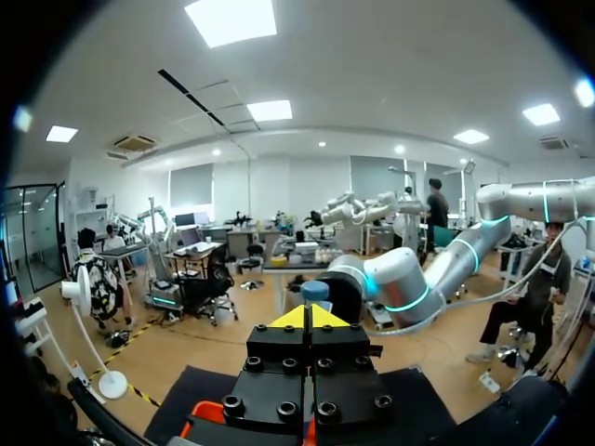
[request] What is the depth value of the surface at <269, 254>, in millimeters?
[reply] About 3697 mm.
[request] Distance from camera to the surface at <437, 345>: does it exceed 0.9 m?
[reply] yes
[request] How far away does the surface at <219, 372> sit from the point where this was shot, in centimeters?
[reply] I'd estimate 113.4 cm.
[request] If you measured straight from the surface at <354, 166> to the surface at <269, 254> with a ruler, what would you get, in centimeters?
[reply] About 306.6 cm apart.
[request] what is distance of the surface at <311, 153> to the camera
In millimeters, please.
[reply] 4632 mm, roughly.
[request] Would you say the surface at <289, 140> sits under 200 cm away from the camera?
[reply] no
